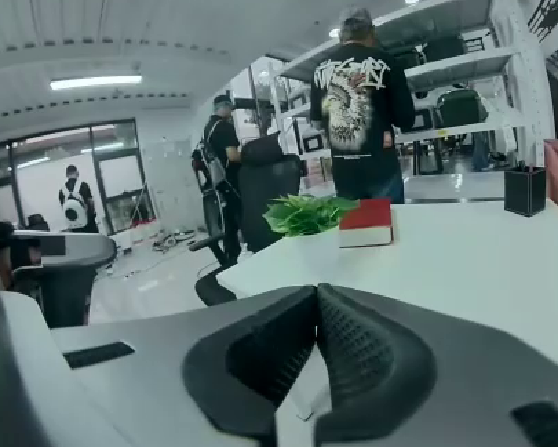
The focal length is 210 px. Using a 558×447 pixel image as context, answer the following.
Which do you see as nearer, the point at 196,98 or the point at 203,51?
the point at 203,51

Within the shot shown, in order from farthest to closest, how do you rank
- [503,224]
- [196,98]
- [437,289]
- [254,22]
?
[196,98], [254,22], [503,224], [437,289]

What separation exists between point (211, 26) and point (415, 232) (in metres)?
3.094

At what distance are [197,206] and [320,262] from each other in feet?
13.429

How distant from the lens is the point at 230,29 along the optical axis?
2.011m

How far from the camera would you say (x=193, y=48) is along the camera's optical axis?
7.610 ft

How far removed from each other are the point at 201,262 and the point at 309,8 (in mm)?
3502

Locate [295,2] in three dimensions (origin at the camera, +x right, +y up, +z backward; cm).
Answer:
(7.1, 251.9, -158.3)

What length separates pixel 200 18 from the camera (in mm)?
1699

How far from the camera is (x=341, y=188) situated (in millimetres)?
975

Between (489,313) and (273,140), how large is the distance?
1.111 meters

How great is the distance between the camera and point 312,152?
5.797 feet

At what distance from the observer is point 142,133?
147.63 inches

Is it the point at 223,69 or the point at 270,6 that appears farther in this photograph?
the point at 223,69

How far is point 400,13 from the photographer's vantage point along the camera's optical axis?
0.761 metres

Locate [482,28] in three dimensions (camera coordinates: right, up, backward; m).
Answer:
(1.545, 1.459, -0.668)

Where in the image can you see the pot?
[307,239]

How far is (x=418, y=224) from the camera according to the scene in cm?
51.5
